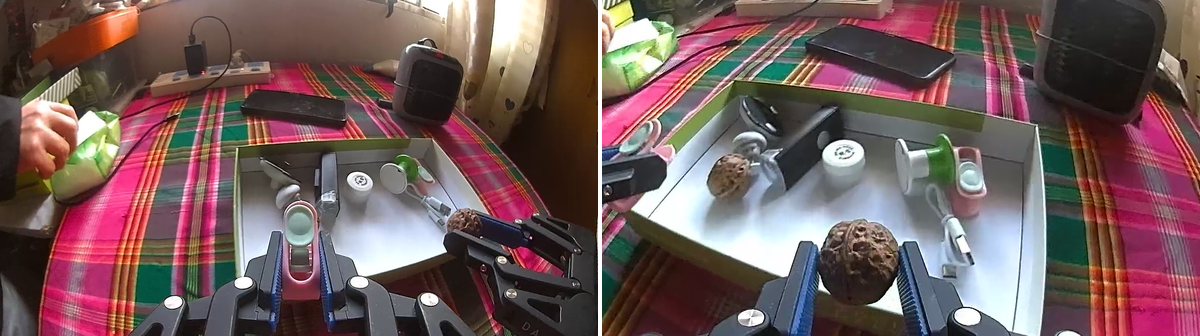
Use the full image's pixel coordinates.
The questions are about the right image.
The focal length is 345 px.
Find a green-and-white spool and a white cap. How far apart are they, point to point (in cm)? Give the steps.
Green-and-white spool: pixel (927, 163), depth ≈ 20.1 cm
White cap: pixel (844, 157), depth ≈ 21.6 cm
Difference across the image ≈ 4.9 cm
Depth difference = 21.6 - 20.1 = 1.5 cm
Straight-line distance = √(difference across the image² + depth difference²) = √(4.9² + 1.5²) = 5.1 cm
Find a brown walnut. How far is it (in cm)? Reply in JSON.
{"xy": [858, 260], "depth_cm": 10.6}
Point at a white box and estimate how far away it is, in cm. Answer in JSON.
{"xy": [1033, 215], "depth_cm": 17.2}
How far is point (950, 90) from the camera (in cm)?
30.5
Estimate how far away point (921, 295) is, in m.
0.087
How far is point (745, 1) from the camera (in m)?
0.511
